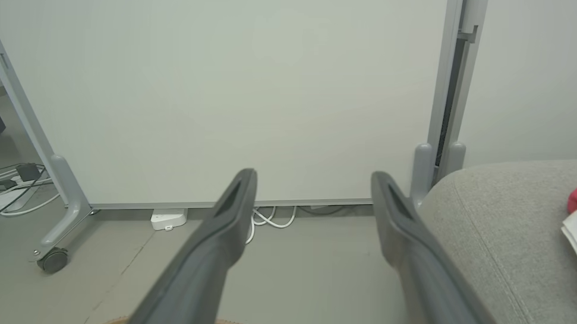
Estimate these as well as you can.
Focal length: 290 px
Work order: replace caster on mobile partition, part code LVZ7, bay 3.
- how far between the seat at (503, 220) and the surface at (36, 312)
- Straight line: 0.938 m.
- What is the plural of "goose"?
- Geese
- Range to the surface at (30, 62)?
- Maybe 0.697 m.
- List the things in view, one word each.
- Whiteboard, gripper, cables, caster, floor, upholstery
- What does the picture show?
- Two dark gripper fingers point towards a large white board on a wheeled frame, with a grey upholstered piece to the right and white cables on the floor behind.
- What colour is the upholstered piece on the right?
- Light grey
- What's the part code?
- The part code is LVZ7.
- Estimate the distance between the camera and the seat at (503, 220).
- I'd say 0.292 m.
